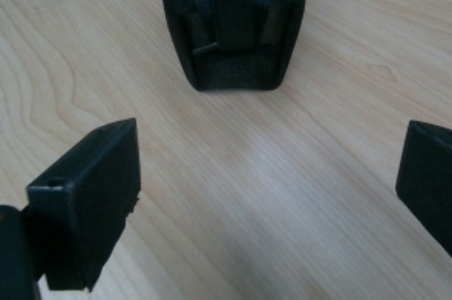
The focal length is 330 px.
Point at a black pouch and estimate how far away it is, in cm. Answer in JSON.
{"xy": [233, 13], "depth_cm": 15.5}
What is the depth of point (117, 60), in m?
0.229
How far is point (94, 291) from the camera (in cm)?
14.1
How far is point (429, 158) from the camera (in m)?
0.082
